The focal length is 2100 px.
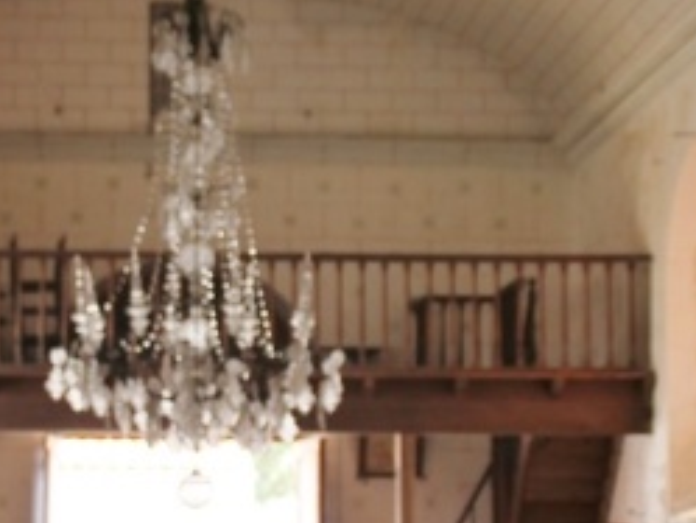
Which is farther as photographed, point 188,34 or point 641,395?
point 641,395

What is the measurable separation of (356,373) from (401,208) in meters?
4.76

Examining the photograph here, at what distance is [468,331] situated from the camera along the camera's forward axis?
1985 cm

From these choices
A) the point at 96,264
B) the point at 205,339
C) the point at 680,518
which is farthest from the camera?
the point at 96,264

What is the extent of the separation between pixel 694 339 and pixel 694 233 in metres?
0.84

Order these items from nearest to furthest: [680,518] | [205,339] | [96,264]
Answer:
[205,339] < [680,518] < [96,264]

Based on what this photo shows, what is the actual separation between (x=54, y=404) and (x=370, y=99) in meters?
5.85

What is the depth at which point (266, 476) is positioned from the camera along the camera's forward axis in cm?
2650

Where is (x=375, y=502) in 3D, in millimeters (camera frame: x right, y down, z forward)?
(279, 2394, 20891)

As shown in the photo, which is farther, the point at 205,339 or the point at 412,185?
the point at 412,185

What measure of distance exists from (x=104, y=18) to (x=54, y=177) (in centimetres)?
162

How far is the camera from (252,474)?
27.3m

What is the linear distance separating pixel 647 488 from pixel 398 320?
14.2 feet

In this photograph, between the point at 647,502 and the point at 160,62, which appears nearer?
the point at 160,62

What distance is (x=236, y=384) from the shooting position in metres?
11.7

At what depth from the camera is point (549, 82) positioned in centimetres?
2004

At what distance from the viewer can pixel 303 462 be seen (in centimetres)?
1965

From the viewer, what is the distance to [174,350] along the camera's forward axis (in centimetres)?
1191

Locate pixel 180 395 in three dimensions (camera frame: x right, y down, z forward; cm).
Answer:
(-94, 76, 1180)

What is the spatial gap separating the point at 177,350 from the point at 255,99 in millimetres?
8987

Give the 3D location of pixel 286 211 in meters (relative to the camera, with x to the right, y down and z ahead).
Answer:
(-0.60, -0.49, 20.61)

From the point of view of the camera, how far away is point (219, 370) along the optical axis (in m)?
12.1

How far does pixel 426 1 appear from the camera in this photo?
64.9 ft
